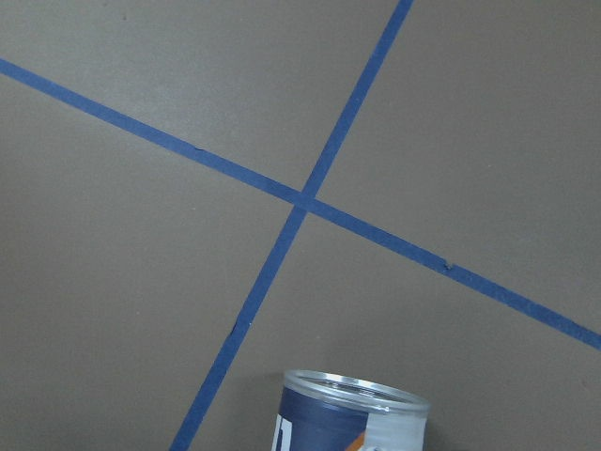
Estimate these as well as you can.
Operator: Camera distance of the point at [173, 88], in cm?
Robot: 32.2 cm
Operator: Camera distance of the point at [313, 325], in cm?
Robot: 27.8 cm
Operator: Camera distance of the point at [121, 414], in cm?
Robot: 26.5 cm
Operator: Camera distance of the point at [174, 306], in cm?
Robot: 28.1 cm
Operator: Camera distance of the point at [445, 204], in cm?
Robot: 29.8 cm
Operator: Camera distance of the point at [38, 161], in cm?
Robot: 30.7 cm
